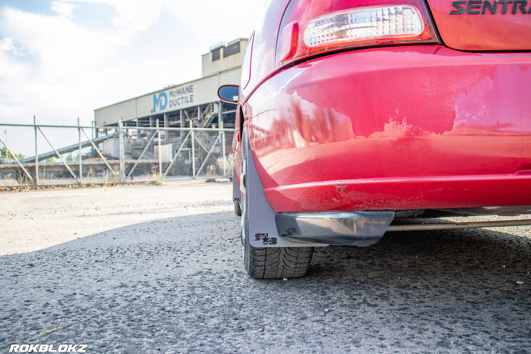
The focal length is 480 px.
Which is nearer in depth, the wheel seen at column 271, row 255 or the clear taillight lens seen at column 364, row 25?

The clear taillight lens

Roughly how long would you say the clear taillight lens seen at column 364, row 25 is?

0.9 ft

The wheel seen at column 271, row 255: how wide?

0.6 ft

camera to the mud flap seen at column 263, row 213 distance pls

4.1 ft

